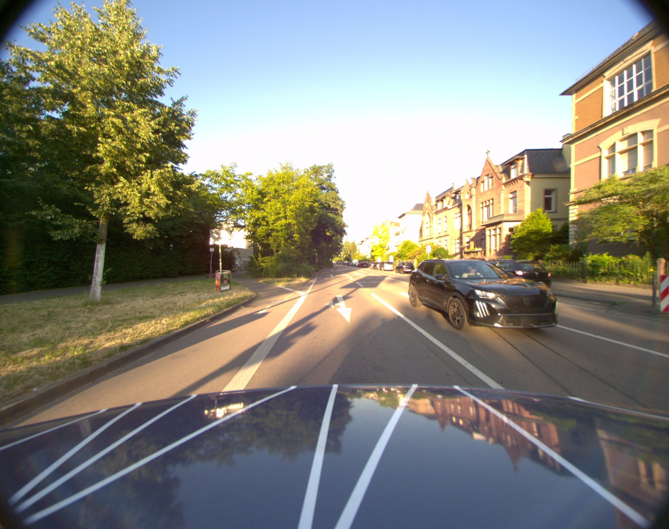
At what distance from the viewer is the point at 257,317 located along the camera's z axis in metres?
7.59

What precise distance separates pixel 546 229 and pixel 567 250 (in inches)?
157

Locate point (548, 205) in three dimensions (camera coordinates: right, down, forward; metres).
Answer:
(24.83, -7.12, 27.39)

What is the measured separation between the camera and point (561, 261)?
18.0 metres

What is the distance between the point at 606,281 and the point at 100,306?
22106 mm

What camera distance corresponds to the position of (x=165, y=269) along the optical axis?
74.0 feet

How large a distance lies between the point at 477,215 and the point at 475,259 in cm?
655

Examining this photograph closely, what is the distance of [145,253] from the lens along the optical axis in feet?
65.5

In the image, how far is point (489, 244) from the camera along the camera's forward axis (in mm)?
26851

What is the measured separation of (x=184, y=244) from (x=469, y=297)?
27023 mm

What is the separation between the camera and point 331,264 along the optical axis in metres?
68.7

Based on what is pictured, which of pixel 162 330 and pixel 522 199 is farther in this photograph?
pixel 522 199

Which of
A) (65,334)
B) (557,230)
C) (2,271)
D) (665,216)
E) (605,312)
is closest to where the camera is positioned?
(65,334)

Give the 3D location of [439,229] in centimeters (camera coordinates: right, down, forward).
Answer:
(1928, -695, 4364)

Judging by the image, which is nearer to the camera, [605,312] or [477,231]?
[605,312]

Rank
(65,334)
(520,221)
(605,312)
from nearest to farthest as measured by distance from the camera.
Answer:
(65,334) < (605,312) < (520,221)

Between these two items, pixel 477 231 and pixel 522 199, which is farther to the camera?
pixel 477 231

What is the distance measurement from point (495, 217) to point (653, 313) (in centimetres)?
2166

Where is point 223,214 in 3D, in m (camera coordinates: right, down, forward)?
(-12.12, -5.70, 25.26)

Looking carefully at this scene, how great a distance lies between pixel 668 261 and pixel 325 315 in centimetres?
1880

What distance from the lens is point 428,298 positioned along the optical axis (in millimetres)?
6267

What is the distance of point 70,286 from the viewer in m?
14.8

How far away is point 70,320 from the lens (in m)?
6.44
